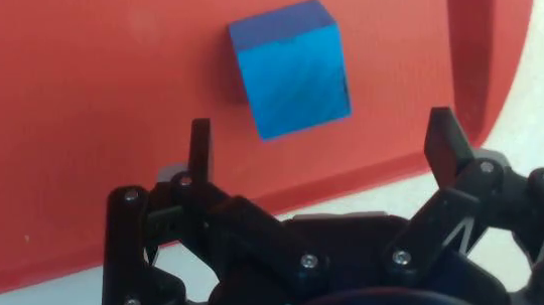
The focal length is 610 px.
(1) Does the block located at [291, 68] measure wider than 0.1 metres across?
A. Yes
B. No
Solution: B
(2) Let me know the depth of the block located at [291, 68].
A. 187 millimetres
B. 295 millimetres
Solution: B
